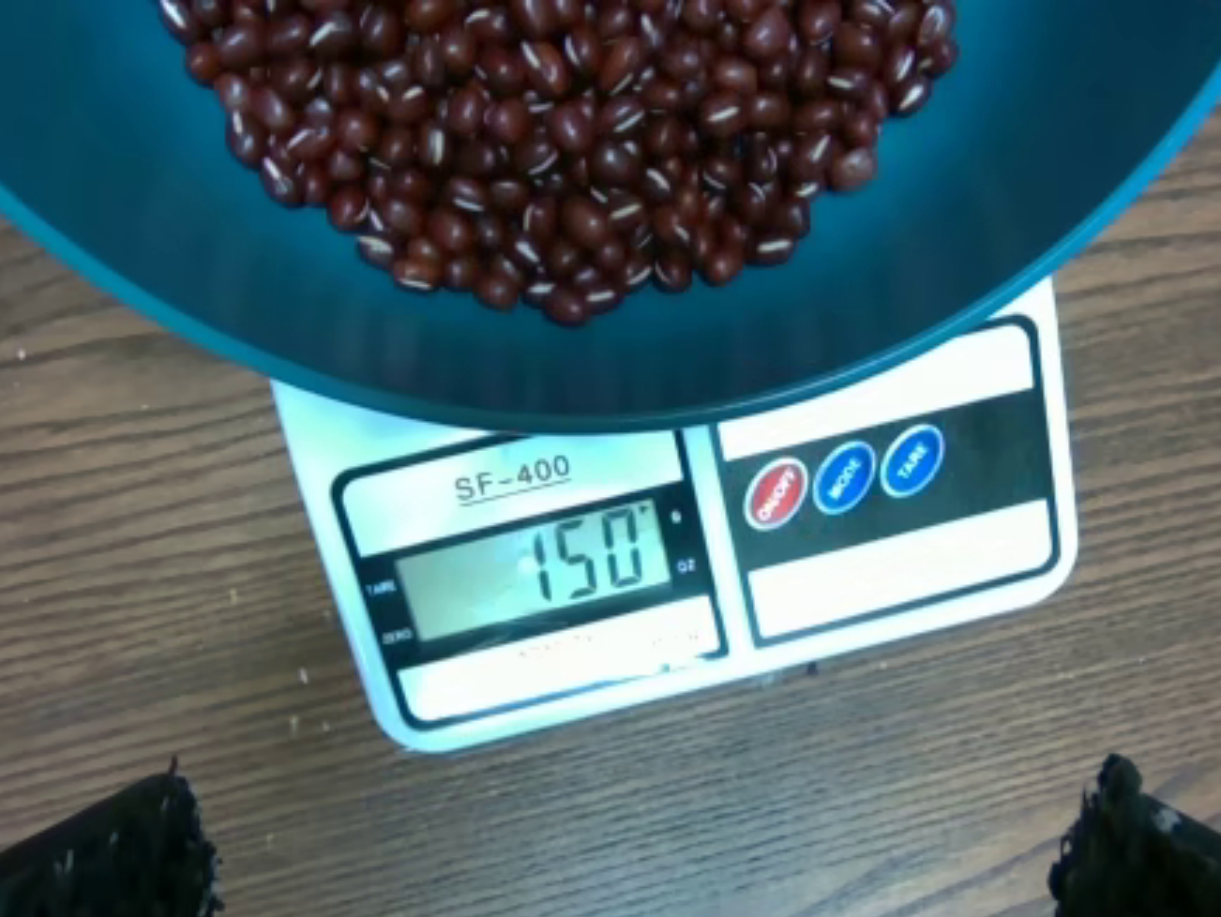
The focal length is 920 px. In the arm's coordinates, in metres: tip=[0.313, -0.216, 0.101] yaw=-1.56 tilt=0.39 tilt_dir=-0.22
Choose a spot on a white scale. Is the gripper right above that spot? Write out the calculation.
White scale: at (580, 575)
Going straight down, the gripper lands at: (611, 636)
Error right in the picture ≈ -0.007 m
Error up in the picture ≈ 0.013 m
Picture right, in the arm's axes = (cos(yaw), sin(yaw)) = (cos(-1.56), sin(-1.56)) = (0.011, -1.000)
Picture up, in the arm's axes = (-sin(yaw), cos(yaw)) = (1.000, 0.011)
Move = error right × picture right + error up × picture up = -0.007 × (0.011, -1.000) + 0.013 × (1.000, 0.011) = (0.013, 0.007) m
Goal = tip + move = (0.313, -0.216) + (0.013, 0.007) = (0.326, -0.209) m
Length of the move = √(0.013² + 0.007²) = 0.015 m
Lined up (within 0.02 m)? 0.015 < 0.02, so yes
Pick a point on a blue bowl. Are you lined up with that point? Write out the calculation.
Blue bowl: at (37, 85)
Going straight down, the gripper lands at: (611, 636)
Error right in the picture ≈ -0.072 m
Error up in the picture ≈ 0.083 m
Picture right, in the arm's axes = (cos(yaw), sin(yaw)) = (cos(-1.56), sin(-1.56)) = (0.011, -1.000)
Picture up, in the arm's axes = (-sin(yaw), cos(yaw)) = (1.000, 0.011)
Move = error right × picture right + error up × picture up = -0.072 × (0.011, -1.000) + 0.083 × (1.000, 0.011) = (0.082, 0.073) m
Goal = tip + move = (0.313, -0.216) + (0.082, 0.073) = (0.395, -0.143) m
Length of the move = √(0.082² + 0.073²) = 0.110 m
Lined up (within 0.02 m)? 0.110 ≥ 0.02, so no
